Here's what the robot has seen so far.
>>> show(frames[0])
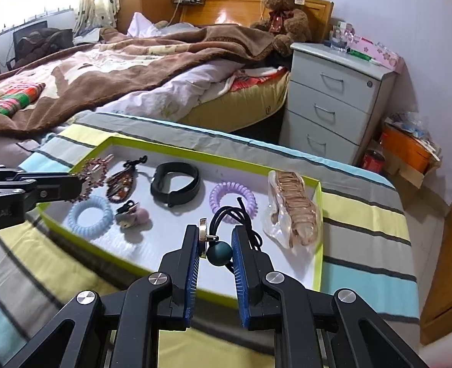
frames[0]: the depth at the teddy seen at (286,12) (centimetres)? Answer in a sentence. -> Its depth is about 90.0 cm.
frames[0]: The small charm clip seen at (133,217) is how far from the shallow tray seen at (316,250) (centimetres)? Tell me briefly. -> Close to 17.0 cm.
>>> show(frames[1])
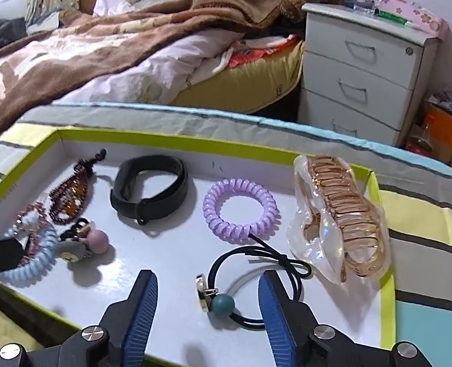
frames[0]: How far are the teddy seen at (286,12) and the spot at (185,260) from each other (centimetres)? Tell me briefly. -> Estimated: 122.3 cm.
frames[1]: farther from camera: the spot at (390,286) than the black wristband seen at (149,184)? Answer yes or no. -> no
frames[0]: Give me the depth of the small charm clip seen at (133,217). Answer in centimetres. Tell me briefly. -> Roughly 21.0 cm.
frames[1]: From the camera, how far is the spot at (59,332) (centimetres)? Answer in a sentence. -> It's roughly 12.7 cm from the lens.
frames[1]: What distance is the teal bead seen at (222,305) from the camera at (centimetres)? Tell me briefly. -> Roughly 13.5 cm.
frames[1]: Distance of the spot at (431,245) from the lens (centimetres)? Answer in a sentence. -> Its depth is about 17.4 cm.
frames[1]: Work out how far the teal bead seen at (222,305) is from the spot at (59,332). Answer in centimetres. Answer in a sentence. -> My estimate is 9.7 cm.
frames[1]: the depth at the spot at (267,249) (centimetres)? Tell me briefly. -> Close to 16.7 cm.
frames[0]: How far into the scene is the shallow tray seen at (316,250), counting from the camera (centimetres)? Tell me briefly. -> About 19.1 cm from the camera.
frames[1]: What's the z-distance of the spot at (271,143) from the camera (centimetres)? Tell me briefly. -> Roughly 26.5 cm from the viewpoint.
